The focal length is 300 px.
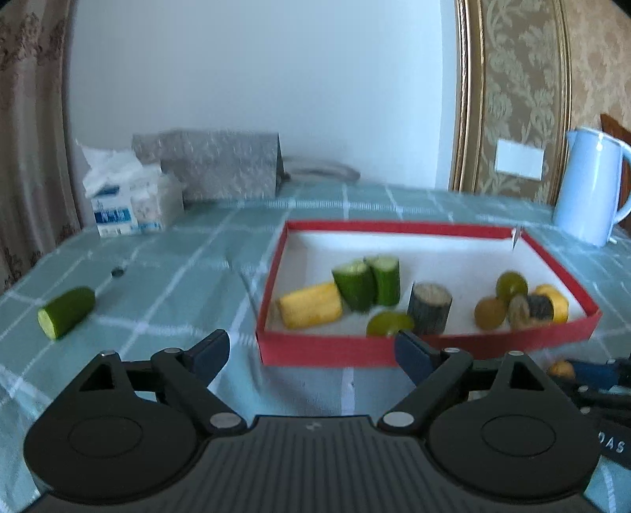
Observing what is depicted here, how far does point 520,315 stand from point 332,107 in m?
0.679

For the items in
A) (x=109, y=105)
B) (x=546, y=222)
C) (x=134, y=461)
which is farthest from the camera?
(x=109, y=105)

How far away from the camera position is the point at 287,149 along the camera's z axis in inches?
29.69

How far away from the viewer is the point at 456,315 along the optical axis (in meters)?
0.240

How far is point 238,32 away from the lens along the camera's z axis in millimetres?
596

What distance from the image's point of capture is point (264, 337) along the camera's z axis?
180 mm

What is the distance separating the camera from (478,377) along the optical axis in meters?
0.082

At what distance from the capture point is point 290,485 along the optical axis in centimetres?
4.1

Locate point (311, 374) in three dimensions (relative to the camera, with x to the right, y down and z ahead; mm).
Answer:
(-1, 76, 191)

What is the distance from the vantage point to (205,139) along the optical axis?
0.467 meters

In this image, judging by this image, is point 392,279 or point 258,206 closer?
point 392,279

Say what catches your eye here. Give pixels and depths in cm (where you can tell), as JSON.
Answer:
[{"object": "grey patterned bag", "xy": [221, 170], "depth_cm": 48.5}, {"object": "dark stump", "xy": [429, 308], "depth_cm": 20.4}, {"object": "pale blue kettle", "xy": [592, 186]}, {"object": "red-walled tray", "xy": [394, 228], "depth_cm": 34.2}, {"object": "tissue pack", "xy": [130, 201], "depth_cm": 36.8}]

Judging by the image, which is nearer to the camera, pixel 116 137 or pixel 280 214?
pixel 280 214

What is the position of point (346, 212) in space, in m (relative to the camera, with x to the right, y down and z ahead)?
(0.054, -0.080, 0.462)

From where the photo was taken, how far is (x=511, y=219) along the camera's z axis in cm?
47.2

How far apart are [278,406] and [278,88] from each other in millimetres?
751

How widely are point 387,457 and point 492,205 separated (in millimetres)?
650

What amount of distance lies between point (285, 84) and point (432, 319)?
0.707m
